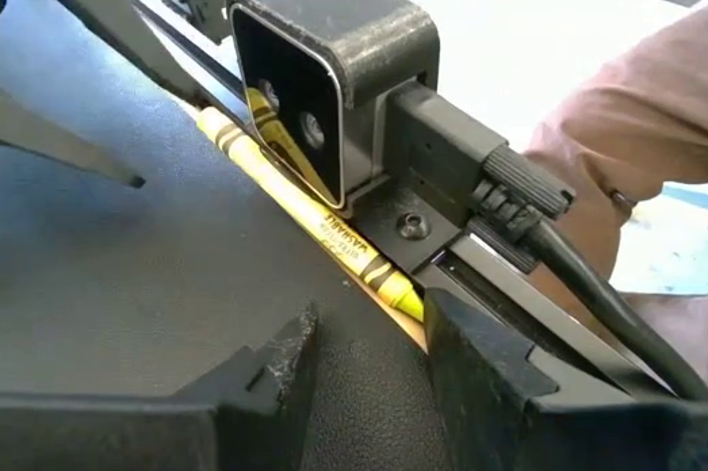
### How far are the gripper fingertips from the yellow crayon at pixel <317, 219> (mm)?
27 millimetres

